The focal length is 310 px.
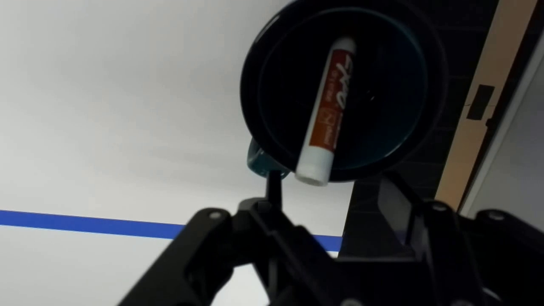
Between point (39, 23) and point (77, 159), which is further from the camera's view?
point (77, 159)

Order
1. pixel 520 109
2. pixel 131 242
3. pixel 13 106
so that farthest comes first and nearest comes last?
pixel 520 109, pixel 131 242, pixel 13 106

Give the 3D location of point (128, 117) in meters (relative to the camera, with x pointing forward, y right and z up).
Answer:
(0.272, -0.125, 0.032)

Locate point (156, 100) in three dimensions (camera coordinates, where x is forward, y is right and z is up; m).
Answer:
(0.262, -0.098, 0.045)

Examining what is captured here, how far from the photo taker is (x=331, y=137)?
6.69 inches

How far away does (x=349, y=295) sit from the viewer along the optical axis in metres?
0.072

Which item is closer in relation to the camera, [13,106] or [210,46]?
[210,46]

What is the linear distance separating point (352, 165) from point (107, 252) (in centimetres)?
31.9

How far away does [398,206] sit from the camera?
145mm

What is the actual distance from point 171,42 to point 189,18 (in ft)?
0.075

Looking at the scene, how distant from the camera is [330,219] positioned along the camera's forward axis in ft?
1.055

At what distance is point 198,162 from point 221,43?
112mm

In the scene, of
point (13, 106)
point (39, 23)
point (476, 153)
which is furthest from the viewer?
point (476, 153)

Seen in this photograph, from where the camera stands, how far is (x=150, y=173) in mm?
301

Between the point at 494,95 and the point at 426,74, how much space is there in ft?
3.498

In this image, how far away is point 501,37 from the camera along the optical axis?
3.019ft

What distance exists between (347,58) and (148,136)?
188 mm

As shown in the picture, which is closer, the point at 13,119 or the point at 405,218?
the point at 405,218

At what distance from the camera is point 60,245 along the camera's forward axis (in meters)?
0.360

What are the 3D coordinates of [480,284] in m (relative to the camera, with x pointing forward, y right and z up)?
(0.075, 0.050, -0.032)

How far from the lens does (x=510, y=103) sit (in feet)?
3.169

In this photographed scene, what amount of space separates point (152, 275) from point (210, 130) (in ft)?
0.643

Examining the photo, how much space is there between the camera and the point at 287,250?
0.298 ft
